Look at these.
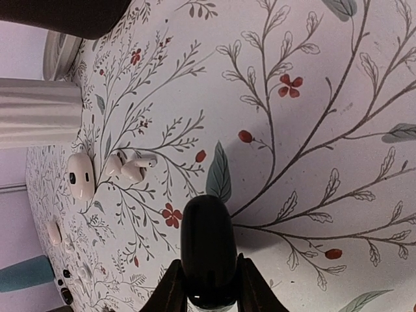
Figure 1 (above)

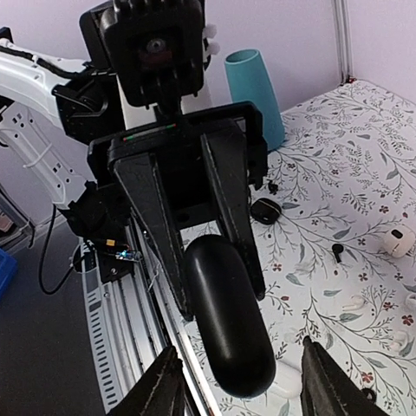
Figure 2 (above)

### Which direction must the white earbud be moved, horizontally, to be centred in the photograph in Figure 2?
left

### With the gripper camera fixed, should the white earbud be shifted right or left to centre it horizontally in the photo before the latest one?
right

